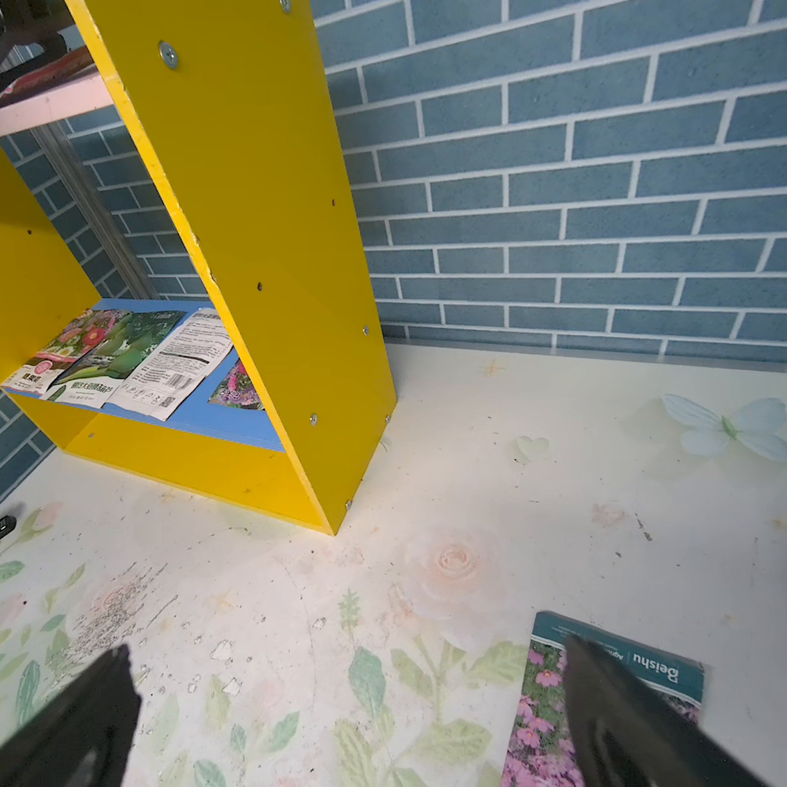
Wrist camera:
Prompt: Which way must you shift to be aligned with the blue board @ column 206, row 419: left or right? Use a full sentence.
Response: To grasp the blue board, the jaws have to slide left.

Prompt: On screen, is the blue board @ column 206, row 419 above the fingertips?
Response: Yes.

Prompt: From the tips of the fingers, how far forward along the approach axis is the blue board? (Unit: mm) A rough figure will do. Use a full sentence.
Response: Only counting the approach direction, the blue board is forward of the fingertip plane by 332mm.

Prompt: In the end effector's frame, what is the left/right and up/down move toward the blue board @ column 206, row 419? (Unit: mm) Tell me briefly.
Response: Move the gripper 135mm to the left and 122mm down.

